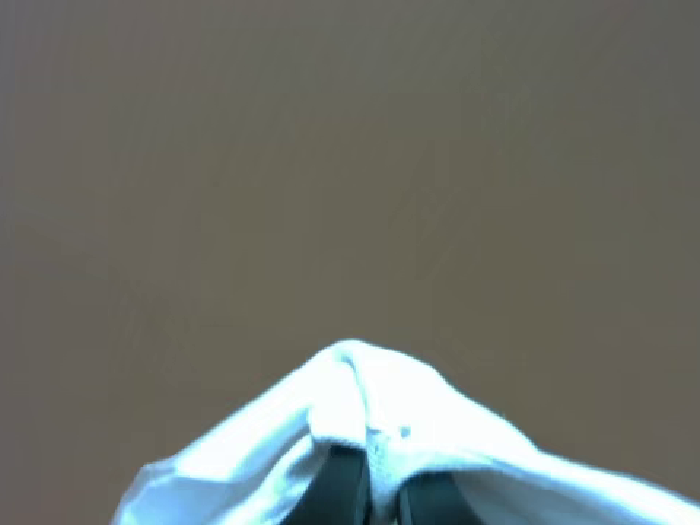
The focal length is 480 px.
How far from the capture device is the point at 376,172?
7.56 inches

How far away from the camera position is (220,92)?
0.637 feet

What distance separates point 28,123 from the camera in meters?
0.216

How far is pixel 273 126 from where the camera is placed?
19.4 centimetres

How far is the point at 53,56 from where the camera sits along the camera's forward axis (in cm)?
20.4

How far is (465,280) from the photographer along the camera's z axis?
201 mm

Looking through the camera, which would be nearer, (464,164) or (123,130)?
(464,164)

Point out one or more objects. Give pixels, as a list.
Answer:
- white fabric (358, 401)

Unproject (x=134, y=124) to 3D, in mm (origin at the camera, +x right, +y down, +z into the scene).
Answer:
(-90, -58, 206)

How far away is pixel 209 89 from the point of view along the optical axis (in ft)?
0.638

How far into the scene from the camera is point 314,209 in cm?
20.4

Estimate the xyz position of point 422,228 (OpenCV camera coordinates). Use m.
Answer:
(0.031, -0.014, 0.197)

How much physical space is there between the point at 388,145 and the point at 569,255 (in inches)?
3.43

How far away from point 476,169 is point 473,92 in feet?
0.095

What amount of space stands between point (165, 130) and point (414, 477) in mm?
184

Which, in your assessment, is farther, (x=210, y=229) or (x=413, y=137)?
(x=210, y=229)

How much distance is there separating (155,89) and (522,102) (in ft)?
0.482
